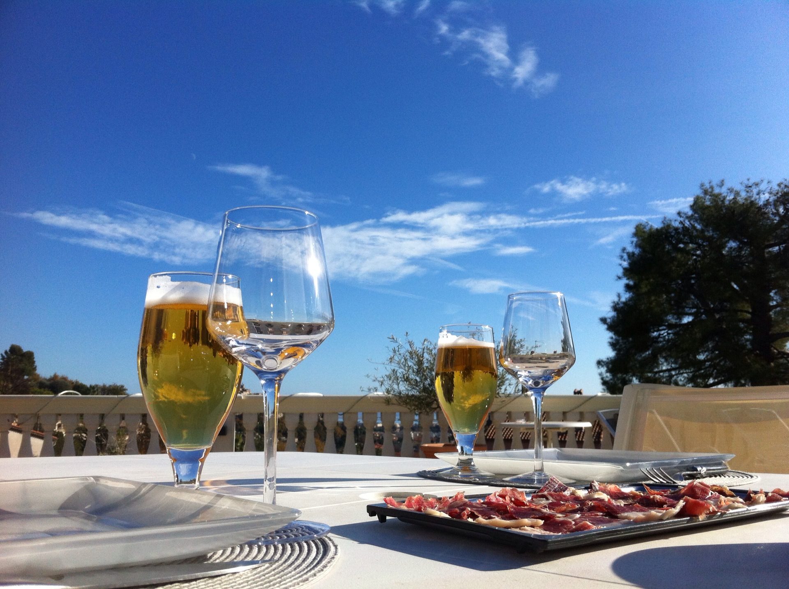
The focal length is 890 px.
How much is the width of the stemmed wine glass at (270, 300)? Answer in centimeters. 9.1
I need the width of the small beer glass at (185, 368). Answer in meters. 0.091
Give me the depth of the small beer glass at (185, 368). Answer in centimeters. 77.4
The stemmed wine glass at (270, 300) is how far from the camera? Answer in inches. 26.8
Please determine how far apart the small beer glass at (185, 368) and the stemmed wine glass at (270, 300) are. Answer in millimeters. 141
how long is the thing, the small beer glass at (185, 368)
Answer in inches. 7.4
